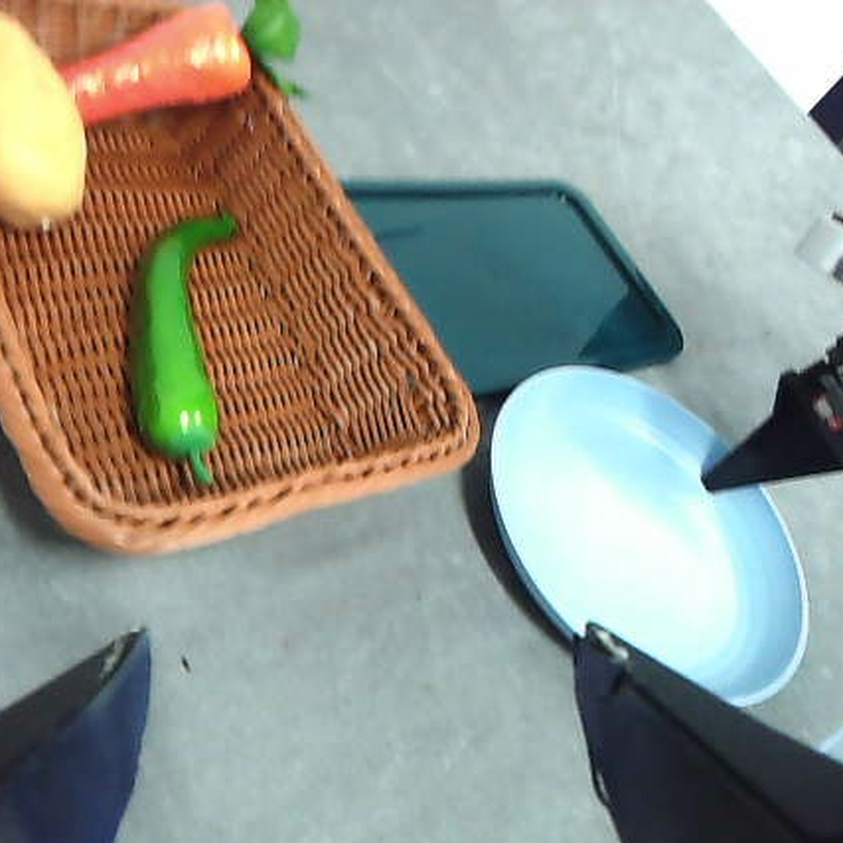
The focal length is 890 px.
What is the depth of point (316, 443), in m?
0.41
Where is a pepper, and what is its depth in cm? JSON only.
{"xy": [174, 393], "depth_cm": 35.3}
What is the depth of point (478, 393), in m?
0.49
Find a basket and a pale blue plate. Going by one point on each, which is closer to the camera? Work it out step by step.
Basket: at (344, 399), depth ≈ 42.3 cm
Pale blue plate: at (616, 534), depth ≈ 48.5 cm
Depths: 42.3 < 48.5
Answer: basket
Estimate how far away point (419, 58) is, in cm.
67.6
